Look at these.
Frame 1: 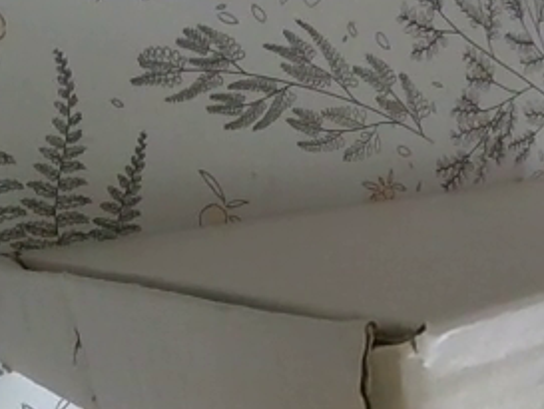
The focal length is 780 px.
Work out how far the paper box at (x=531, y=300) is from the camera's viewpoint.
about 10.0 centimetres
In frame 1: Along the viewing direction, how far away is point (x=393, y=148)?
about 25.6 centimetres
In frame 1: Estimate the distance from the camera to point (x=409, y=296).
about 10.4 centimetres
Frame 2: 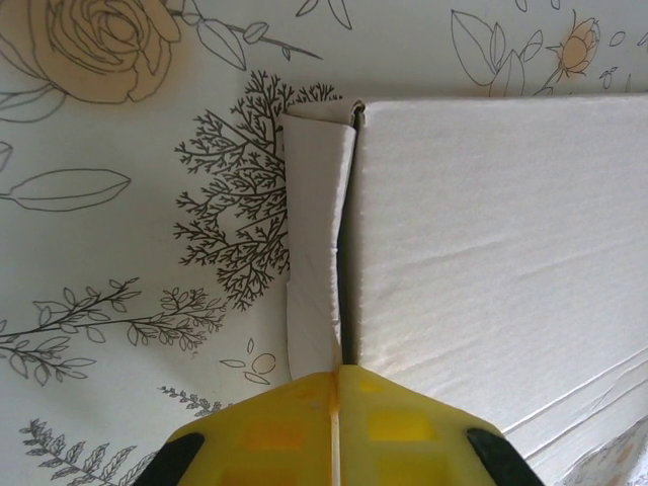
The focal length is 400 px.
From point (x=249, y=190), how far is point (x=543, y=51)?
about 10.5 centimetres
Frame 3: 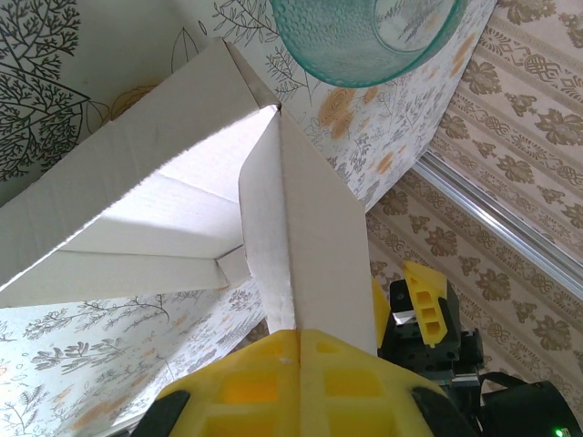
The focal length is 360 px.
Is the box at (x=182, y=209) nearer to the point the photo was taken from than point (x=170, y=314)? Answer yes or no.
yes
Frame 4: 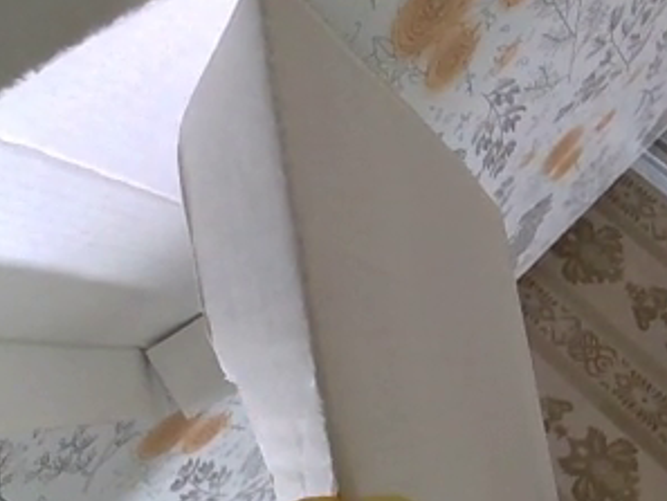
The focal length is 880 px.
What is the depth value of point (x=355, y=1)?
about 25.9 centimetres
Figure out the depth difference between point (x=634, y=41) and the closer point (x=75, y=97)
about 33.4 centimetres
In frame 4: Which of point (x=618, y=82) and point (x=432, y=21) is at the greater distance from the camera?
point (x=618, y=82)
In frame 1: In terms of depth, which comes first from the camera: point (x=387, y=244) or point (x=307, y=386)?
point (x=307, y=386)
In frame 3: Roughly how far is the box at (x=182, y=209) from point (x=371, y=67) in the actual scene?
about 12.7 centimetres
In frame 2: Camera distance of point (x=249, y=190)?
about 9.6 centimetres
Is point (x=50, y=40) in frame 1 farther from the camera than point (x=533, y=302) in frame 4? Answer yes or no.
no
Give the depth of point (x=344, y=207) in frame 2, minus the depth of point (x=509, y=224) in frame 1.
-8.9 centimetres
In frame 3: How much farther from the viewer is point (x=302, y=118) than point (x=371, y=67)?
about 11.3 centimetres
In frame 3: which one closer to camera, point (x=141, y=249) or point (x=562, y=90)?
point (x=141, y=249)
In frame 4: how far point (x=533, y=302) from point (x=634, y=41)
about 34.4 centimetres
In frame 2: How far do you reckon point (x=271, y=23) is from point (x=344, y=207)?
about 4.3 centimetres
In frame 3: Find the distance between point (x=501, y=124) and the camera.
about 57.5 centimetres
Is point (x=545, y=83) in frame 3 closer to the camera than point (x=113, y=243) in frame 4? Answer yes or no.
no
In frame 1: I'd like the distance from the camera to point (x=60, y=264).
about 16.3 centimetres
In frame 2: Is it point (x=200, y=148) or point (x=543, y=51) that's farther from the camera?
point (x=543, y=51)
